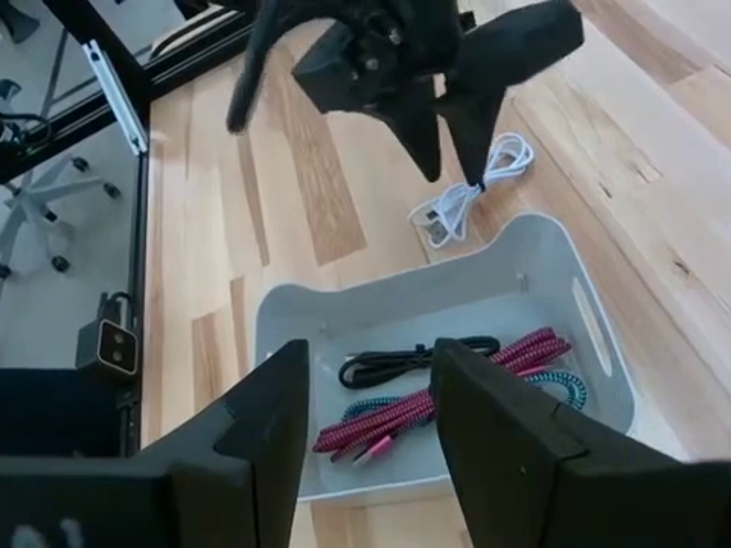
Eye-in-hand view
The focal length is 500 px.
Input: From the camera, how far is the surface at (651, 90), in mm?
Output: 416 mm.
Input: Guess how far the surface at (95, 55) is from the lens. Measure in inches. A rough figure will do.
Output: 25 in.
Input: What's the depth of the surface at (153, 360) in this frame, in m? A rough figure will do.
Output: 0.45 m.
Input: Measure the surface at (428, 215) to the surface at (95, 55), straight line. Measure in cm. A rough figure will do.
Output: 53 cm.
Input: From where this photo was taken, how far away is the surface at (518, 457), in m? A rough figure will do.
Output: 0.07 m.
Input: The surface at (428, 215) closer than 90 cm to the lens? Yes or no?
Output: Yes.
